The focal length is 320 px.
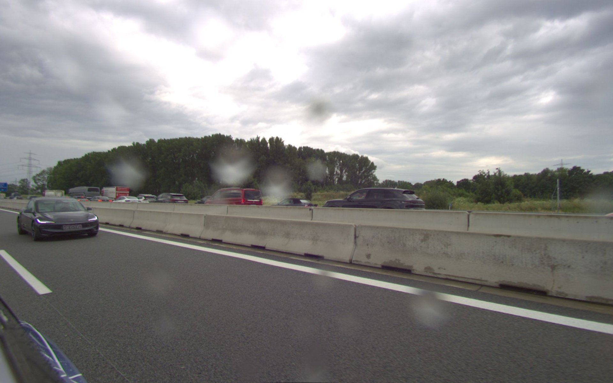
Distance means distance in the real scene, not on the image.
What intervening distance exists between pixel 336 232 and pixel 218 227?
183 inches

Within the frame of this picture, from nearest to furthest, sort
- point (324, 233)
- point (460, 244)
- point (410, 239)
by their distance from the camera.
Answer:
point (460, 244)
point (410, 239)
point (324, 233)

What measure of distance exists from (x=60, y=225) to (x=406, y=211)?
44.8 feet

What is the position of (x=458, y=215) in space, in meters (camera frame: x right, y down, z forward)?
(4.73, 0.74, 9.60)

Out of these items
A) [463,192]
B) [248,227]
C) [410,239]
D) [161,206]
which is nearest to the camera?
[410,239]

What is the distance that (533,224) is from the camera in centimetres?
838

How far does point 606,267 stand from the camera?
4288mm

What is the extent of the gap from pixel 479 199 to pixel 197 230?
5102 centimetres

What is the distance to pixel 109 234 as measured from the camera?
41.7 feet

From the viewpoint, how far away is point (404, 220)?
422 inches

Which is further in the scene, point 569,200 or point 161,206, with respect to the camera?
point 569,200

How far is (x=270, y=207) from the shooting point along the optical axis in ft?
49.5

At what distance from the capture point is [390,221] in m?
11.0

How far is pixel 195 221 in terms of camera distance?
11.2 m

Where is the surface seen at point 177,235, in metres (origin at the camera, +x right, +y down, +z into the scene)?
(-4.53, 1.61, 11.65)

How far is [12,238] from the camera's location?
11.5 metres

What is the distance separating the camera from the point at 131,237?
447 inches

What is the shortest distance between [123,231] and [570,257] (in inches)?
554

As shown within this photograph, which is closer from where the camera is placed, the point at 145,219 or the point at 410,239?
the point at 410,239

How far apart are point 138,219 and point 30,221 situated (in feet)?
12.4

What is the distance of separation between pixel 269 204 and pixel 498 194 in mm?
42673

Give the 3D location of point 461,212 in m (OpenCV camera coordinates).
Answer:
(4.80, 0.65, 9.57)

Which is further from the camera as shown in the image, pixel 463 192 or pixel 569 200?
pixel 463 192
